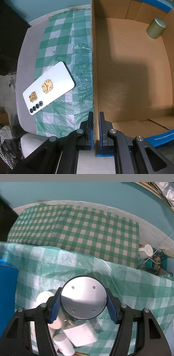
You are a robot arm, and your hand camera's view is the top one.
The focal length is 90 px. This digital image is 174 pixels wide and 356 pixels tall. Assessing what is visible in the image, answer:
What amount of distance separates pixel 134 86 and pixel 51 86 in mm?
195

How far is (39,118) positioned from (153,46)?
38.1 cm

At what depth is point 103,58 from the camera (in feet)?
0.633

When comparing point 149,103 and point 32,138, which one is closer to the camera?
point 149,103

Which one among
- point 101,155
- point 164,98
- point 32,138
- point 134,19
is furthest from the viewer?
point 32,138

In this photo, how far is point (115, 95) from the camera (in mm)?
183

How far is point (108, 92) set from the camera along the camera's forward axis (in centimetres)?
18.5

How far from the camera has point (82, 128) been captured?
8.3 cm

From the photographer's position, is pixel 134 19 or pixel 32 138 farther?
pixel 32 138

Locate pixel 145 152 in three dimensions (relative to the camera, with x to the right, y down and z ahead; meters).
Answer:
(0.044, 0.051, 0.042)

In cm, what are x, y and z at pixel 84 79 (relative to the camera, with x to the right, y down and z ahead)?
(-0.6, -1.7, 19.7)

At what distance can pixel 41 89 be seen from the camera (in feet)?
0.673

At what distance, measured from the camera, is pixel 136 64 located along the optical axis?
0.181 m

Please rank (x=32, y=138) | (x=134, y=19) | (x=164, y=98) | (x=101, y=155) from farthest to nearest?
(x=32, y=138) → (x=134, y=19) → (x=164, y=98) → (x=101, y=155)

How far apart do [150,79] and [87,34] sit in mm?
202

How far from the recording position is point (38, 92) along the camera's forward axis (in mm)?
206

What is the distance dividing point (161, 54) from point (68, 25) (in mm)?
292

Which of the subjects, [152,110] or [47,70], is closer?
[152,110]

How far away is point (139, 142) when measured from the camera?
5.4 centimetres

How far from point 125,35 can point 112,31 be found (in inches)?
1.45

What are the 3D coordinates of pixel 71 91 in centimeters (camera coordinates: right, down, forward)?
(-3.6, 0.9, 19.9)

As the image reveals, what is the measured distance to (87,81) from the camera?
196 millimetres

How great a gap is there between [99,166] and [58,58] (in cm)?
62.8
